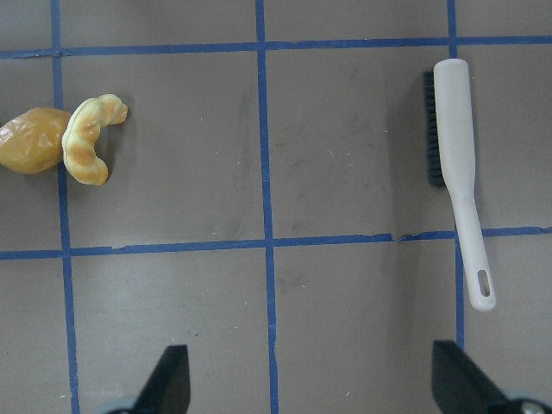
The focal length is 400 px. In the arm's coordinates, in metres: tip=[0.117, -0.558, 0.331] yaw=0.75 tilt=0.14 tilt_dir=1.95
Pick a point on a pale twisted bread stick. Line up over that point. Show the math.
Pale twisted bread stick: pixel (95, 114)
Where the gripper would land: (276, 263)
Offset right in the image ≈ -0.193 m
Offset up in the image ≈ 0.171 m
Image right, in the arm's axes = (cos(yaw), sin(yaw)) = (cos(0.75), sin(0.75)) = (0.732, 0.682)
Image up, in the arm's axes = (-sin(yaw), cos(yaw)) = (-0.682, 0.732)
Move = offset right × image right + offset up × image up = -0.193 × (0.732, 0.682) + 0.171 × (-0.682, 0.732) = (-0.258, -0.006) m
New position = tip + move = (0.117, -0.558) + (-0.258, -0.006) = (-0.141, -0.564) m
Distance to move = √((-0.258)² + (-0.006)²) = 0.258 m
Lined up before moving (within 0.02 m)? 0.258 ≥ 0.02, so no
